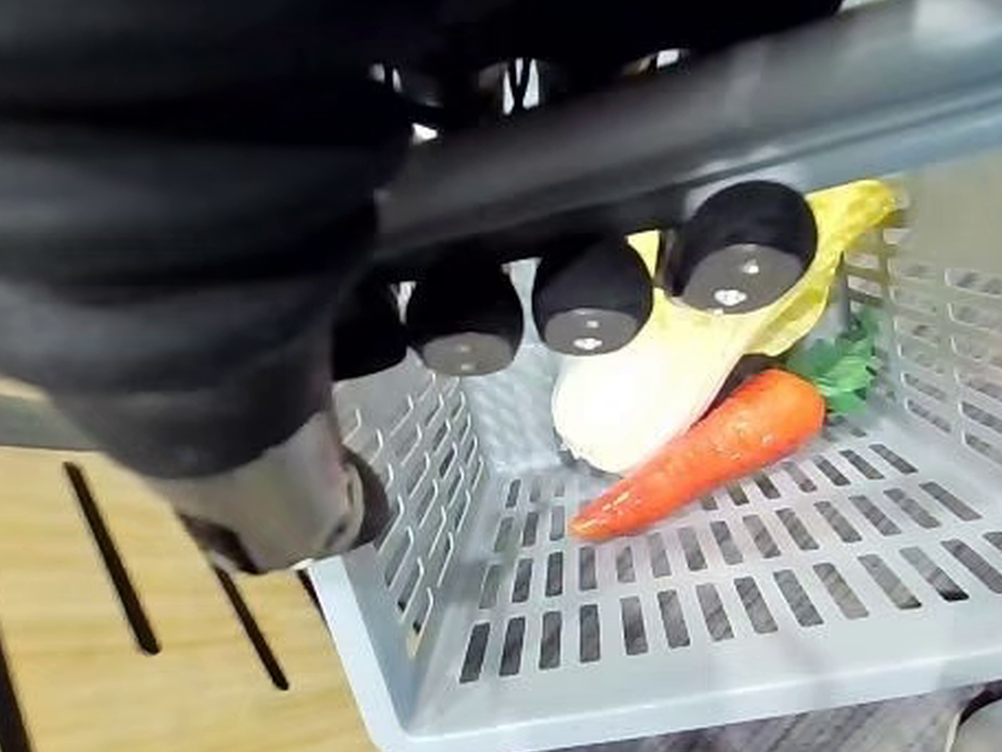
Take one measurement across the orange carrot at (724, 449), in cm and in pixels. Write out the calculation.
True span ≈ 12.5 cm
Opposite edges: (611, 535), (815, 382)
Apparent span = √((815 - 611)² + (535 - 382)²) = 255 px
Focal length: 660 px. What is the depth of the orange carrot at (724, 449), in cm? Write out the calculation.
Distance from the camera = focal length × true span / apparent span = 660 × 12.5 / 255 = 32.4 cm
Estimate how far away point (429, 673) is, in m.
0.280
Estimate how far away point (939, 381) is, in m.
0.295
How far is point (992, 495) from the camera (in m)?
0.272
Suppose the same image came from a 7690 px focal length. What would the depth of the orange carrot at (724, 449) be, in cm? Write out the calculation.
Distance from the camera = focal length × true span / apparent span = 7690 × 12.5 / 255 = 377.0 cm
